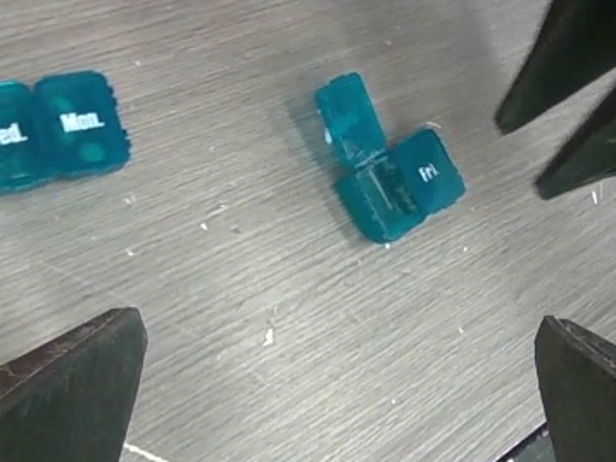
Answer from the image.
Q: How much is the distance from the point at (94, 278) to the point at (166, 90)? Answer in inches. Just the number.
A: 3.6
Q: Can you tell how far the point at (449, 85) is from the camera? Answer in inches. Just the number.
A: 15.0
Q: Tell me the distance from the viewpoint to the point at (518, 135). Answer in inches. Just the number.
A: 15.6
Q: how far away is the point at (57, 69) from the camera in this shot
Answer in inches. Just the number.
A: 11.5
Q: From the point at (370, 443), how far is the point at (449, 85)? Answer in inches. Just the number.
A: 7.9
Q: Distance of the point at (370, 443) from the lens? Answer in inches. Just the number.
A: 12.5
